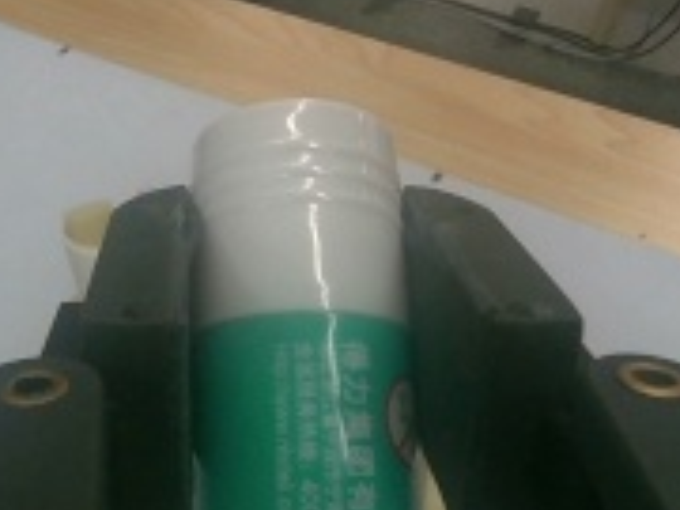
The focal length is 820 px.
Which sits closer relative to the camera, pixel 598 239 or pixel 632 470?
pixel 632 470

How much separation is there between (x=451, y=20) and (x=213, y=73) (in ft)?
4.15

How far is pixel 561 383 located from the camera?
8.1 centimetres

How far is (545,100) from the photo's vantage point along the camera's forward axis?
0.42 metres

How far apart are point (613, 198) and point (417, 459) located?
31.0 cm

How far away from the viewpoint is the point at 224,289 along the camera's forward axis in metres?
0.10

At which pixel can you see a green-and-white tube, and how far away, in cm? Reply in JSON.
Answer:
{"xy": [300, 436], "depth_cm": 8.6}

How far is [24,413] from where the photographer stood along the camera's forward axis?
0.217ft

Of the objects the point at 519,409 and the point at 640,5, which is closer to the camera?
the point at 519,409

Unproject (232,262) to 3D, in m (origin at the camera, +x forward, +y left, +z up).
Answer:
(0.096, 0.013, -0.001)

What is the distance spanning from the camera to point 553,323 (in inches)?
3.12

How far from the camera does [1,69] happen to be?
391mm

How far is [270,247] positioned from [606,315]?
0.786ft

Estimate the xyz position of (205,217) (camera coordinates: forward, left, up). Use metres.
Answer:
(0.101, 0.017, 0.005)

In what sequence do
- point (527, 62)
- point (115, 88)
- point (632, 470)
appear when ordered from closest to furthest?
1. point (632, 470)
2. point (115, 88)
3. point (527, 62)

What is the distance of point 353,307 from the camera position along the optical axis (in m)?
0.09

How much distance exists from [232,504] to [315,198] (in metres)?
0.04

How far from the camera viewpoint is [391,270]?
9.9 centimetres
